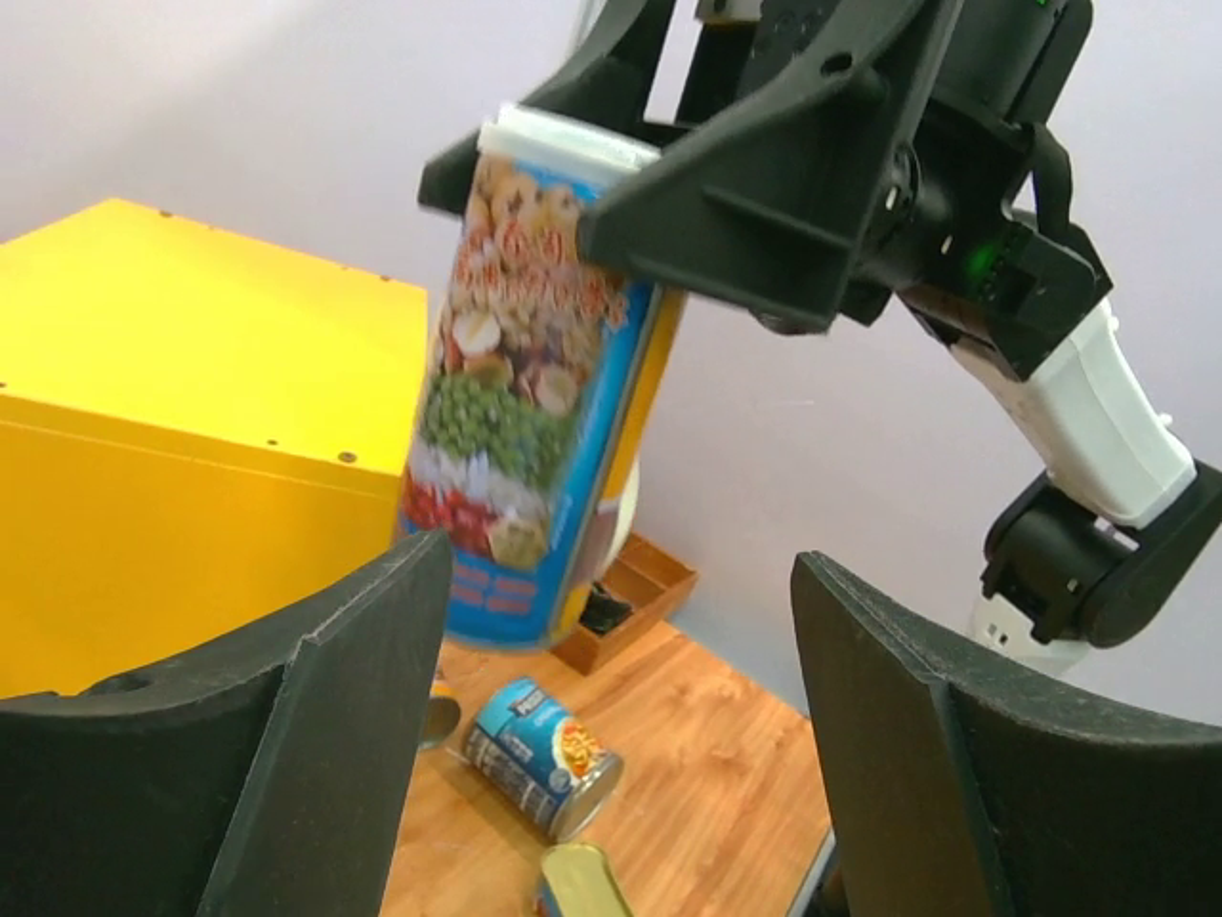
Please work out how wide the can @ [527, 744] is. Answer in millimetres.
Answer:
80
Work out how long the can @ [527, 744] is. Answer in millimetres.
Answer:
126
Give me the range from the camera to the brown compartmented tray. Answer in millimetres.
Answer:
964
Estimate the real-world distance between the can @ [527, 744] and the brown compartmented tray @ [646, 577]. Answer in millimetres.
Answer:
389
